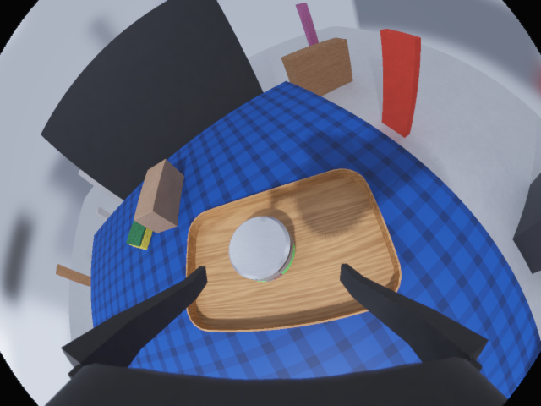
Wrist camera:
Input: Determine the distance from the tray at <322, 241> to the box at <160, 198>. Answer in a sentence.
Output: The real-world distance between the tray at <322, 241> and the box at <160, 198> is approximately 29.9 centimetres.
Input: Determine the distance from the can at <261, 249> to the sponge at <139, 236>. Answer in a sentence.
Output: The real-world distance between the can at <261, 249> and the sponge at <139, 236> is approximately 30.0 centimetres.
Input: Determine the distance from the spot at pixel <407, 138> to the spot at pixel <157, 49>. Answer in a sentence.
Output: The real-world distance between the spot at pixel <407, 138> and the spot at pixel <157, 49> is approximately 175.9 centimetres.
Input: Determine the distance from the spot at pixel <434, 308> to the spot at pixel <221, 324>. Answer in a sentence.
Output: The real-world distance between the spot at pixel <434, 308> and the spot at pixel <221, 324> is approximately 28.5 centimetres.
Input: Determine the distance from the spot at pixel <388, 331> to the spot at pixel <347, 172>. Answer in a sentence.
Output: The real-world distance between the spot at pixel <388, 331> and the spot at pixel <347, 172> is approximately 21.9 centimetres.
Input: What distance is the tray at <322, 241> from the camera at? Answer in a sentence.
Output: The z-distance from the camera to the tray at <322, 241> is 24.1 centimetres.
Input: How far back from the lens is the can at <261, 249>? Answer in a sentence.
Output: Seen from the camera, the can at <261, 249> lies at a depth of 22.8 centimetres.
